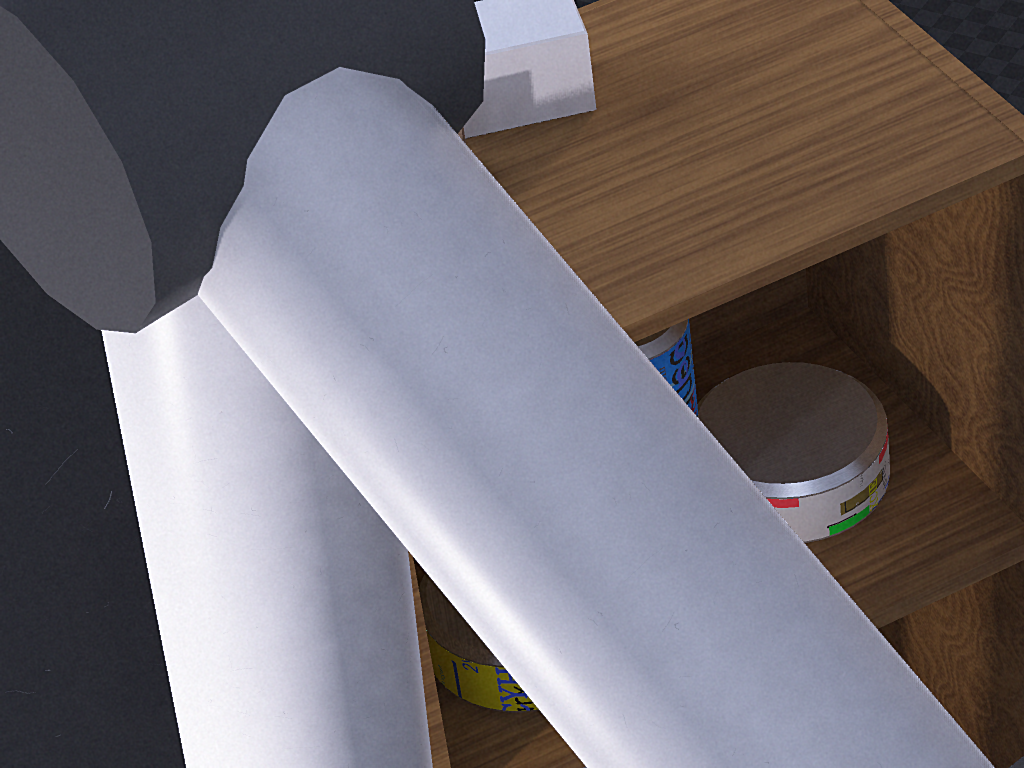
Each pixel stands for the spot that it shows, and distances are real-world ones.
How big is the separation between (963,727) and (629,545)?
77.7 cm

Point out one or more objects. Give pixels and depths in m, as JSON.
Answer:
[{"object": "can", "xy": [804, 442], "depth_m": 1.424}]

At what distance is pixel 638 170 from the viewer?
1.302 metres

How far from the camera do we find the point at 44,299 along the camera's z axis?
6.411ft

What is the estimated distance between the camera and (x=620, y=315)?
4.061ft

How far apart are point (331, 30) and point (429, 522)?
12.6 centimetres

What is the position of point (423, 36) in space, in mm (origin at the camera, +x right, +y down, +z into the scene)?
(-23, -89, 873)

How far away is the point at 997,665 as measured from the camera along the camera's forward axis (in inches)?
59.39

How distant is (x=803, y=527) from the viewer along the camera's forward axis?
4.649 feet

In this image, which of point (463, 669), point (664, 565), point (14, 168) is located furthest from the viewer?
point (463, 669)

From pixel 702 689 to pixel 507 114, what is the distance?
53.8 cm

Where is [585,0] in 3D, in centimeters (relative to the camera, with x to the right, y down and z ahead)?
(7.5, -39.2, 347.2)

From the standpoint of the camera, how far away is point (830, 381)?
1.451 m

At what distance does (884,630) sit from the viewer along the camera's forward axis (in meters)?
1.615

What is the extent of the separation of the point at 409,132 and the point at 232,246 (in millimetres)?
53

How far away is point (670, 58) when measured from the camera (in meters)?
1.355

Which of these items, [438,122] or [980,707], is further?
[980,707]
